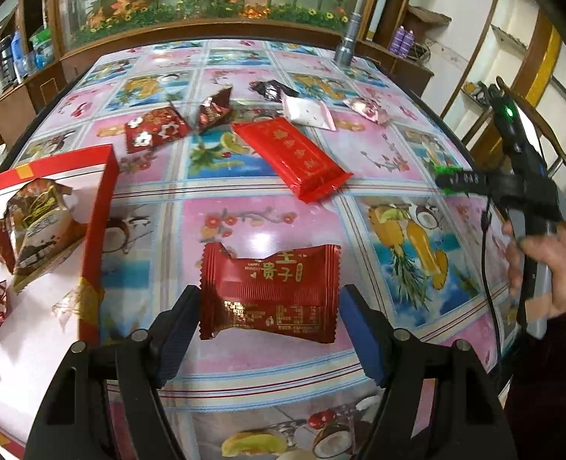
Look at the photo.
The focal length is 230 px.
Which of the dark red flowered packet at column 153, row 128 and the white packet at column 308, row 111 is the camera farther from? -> the white packet
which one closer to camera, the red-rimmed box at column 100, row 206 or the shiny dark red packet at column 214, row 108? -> the red-rimmed box
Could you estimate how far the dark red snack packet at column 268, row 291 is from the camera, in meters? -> 0.108 meters
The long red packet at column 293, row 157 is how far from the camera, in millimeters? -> 195 millimeters
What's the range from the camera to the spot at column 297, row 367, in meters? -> 0.120 meters
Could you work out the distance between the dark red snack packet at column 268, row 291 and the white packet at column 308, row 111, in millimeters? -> 213 millimeters
